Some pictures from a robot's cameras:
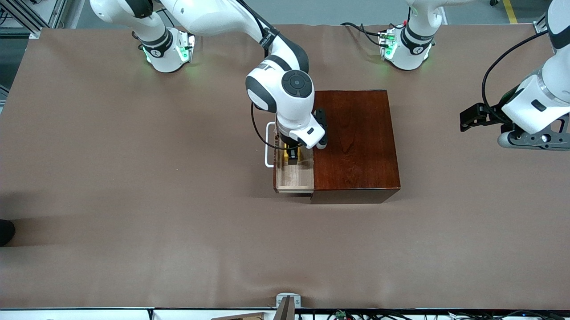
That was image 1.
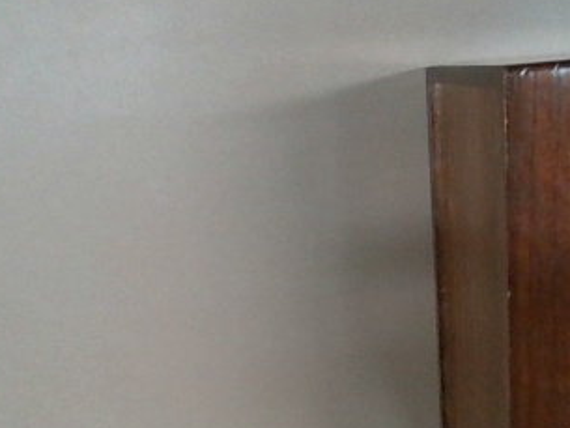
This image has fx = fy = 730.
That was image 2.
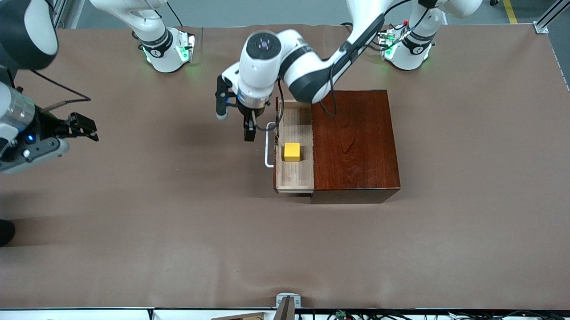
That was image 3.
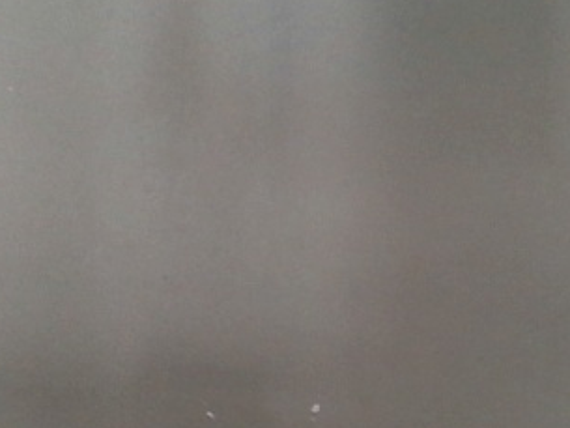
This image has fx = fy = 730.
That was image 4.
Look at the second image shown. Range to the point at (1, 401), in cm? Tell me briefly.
The depth of the point at (1, 401) is 61.3 cm.
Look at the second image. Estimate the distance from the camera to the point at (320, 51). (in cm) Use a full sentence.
The camera's distance to the point at (320, 51) comes out to 55.4 cm.
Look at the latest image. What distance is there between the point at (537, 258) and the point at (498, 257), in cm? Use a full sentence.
The point at (498, 257) lies at a distance from the point at (537, 258) of about 2.1 cm.
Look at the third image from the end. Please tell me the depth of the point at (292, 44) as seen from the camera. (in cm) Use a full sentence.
From where the picture was taken, the point at (292, 44) is about 55.3 cm away.
